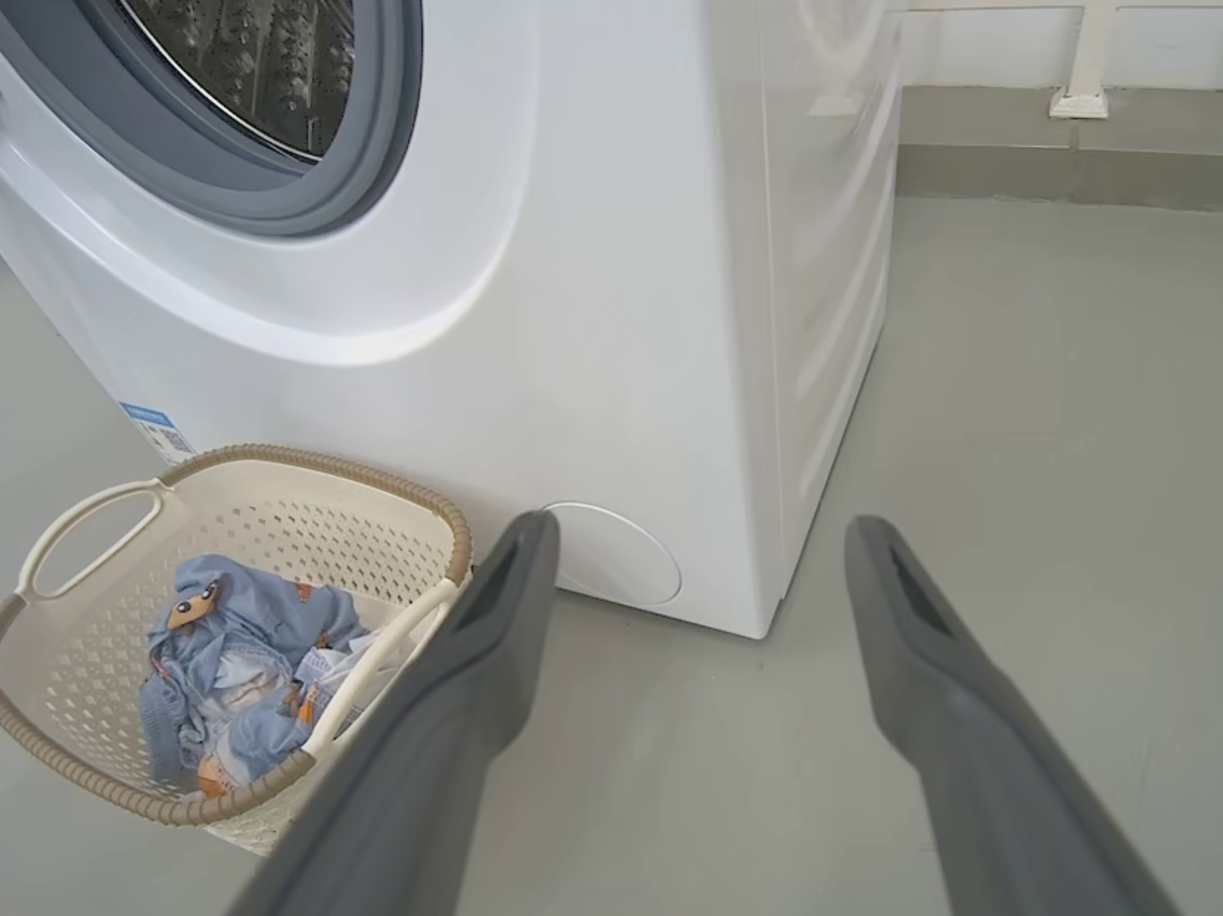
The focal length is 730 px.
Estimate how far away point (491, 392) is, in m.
0.403
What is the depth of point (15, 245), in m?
0.501
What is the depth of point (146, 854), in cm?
44.1
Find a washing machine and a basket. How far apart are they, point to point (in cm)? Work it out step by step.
Washing machine: pixel (420, 153), depth ≈ 34.0 cm
Basket: pixel (316, 517), depth ≈ 54.8 cm
Offset in the image plane ≈ 25.2 cm
Depth offset = 54.8 - 34.0 = 20.8 cm
Distance = √(offset in the image plane² + depth offset²) = √(25.2² + 20.8²) = 32.7 cm
